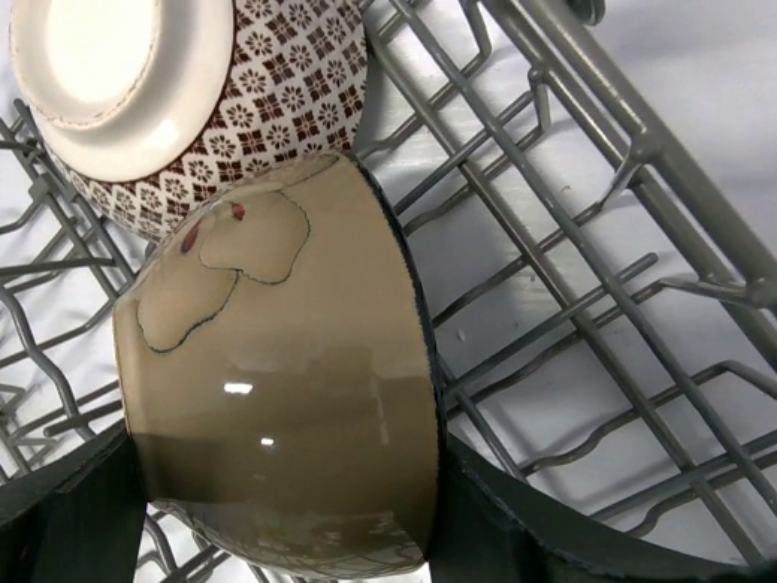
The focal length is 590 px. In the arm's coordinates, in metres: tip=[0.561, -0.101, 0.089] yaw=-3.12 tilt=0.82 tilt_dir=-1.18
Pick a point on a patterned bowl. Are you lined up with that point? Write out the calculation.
Patterned bowl: pixel (160, 100)
Going straight down, the gripper lands at: (289, 431)
Offset right in the image ~ -0.038 m
Offset up in the image ~ 0.085 m
Image right, in the arm's axes = (cos(yaw), sin(yaw)) = (cos(-3.12), sin(-3.12)) = (-1.000, -0.022)
Image up, in the arm's axes = (-sin(yaw), cos(yaw)) = (0.022, -1.000)
Move = offset right * image right + offset up * image up = -0.038 * (-1.000, -0.022) + 0.085 * (0.022, -1.000) = (0.040, -0.084) m
Goal = tip + move = (0.561, -0.101) + (0.040, -0.084) = (0.601, -0.185) m
Distance to move = sqrt(0.040**2 + (-0.084)**2) = 0.093 m
Lined up (within 0.02 m)? 0.093 >= 0.02, so no
